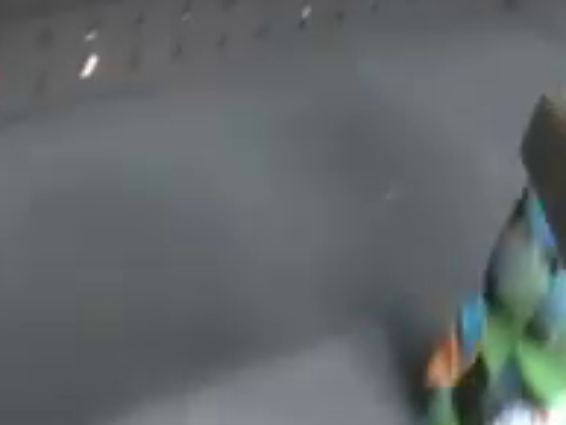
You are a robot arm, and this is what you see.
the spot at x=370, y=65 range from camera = 51.3cm
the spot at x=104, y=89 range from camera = 44.0cm
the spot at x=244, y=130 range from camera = 44.6cm
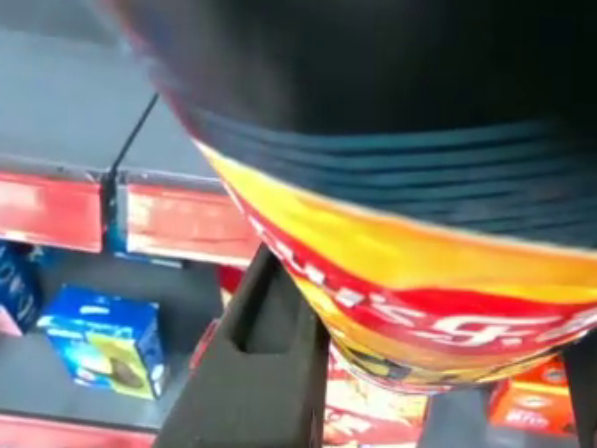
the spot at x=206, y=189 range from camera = 33.7cm
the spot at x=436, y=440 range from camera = 61.9cm
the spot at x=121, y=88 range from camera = 39.4cm
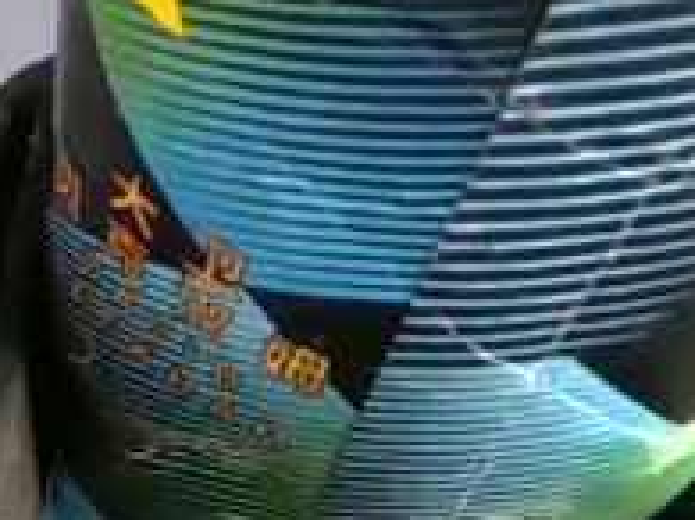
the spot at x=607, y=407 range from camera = 7.4cm
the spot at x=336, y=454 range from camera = 7.6cm
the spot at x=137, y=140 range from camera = 6.5cm
